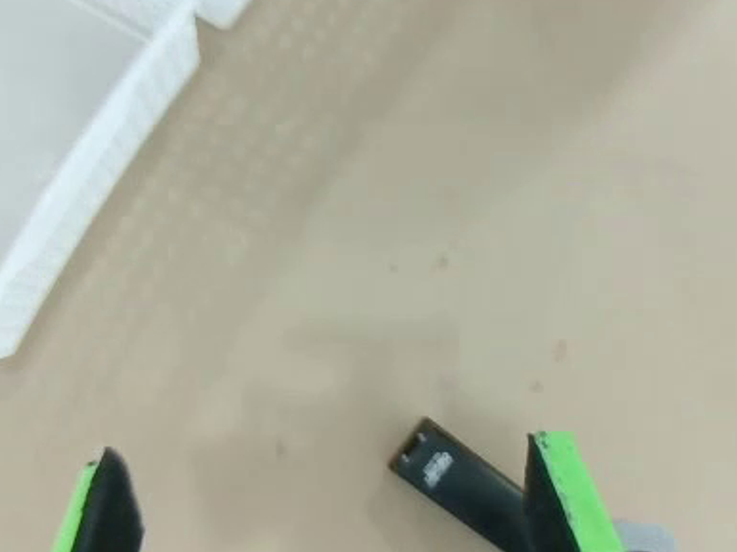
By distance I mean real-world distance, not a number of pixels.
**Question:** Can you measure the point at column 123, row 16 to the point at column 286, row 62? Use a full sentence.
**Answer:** The distance of the point at column 123, row 16 from the point at column 286, row 62 is about 98mm.

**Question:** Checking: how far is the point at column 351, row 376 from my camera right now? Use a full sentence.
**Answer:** In this image, the depth of the point at column 351, row 376 is roughly 347mm.

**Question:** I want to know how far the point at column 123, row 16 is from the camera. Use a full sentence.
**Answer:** The distance between the lens and the point at column 123, row 16 is 355mm.

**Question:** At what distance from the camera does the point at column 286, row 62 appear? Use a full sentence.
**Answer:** The point at column 286, row 62 has a depth from the camera of 365mm.

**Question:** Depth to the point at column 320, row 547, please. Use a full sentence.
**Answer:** The range from the camera to the point at column 320, row 547 is 335mm.

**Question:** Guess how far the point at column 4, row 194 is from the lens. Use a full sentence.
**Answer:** Seen from the camera, the point at column 4, row 194 lies at a depth of 346mm.

